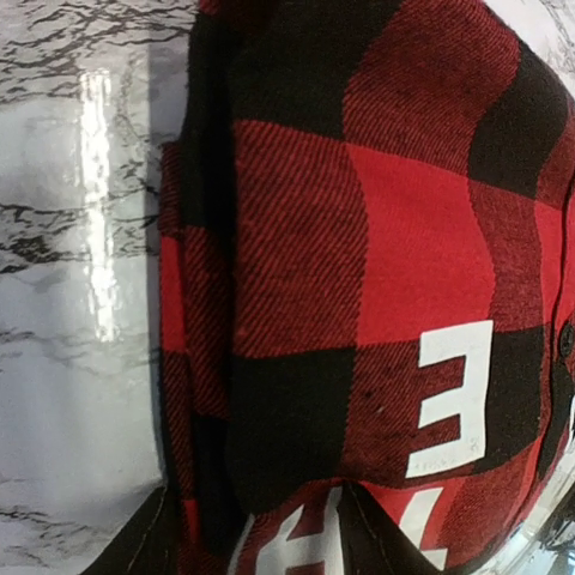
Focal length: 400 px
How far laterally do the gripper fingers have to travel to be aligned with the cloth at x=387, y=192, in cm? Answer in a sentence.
In the left-right direction, the cloth at x=387, y=192 is displaced from the claw by 2.8 cm to the right.

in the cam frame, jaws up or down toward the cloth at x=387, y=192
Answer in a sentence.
Going by the hand-eye camera, the hand must shift toward the cloth at x=387, y=192 up.

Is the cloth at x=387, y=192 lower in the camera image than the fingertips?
No.

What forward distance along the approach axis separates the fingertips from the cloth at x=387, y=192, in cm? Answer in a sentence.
Only counting the approach direction, the cloth at x=387, y=192 is forward of the fingertip plane by 2.3 cm.

